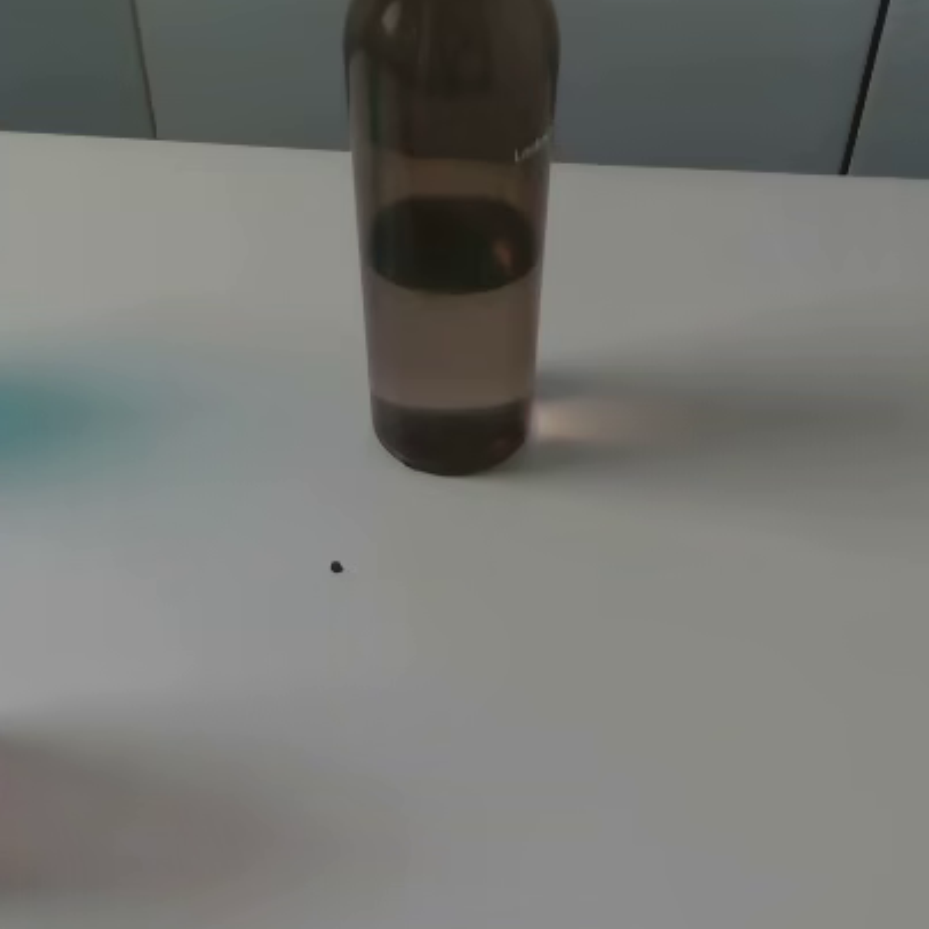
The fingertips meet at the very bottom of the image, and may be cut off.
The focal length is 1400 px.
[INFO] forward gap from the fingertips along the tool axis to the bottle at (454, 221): 34cm
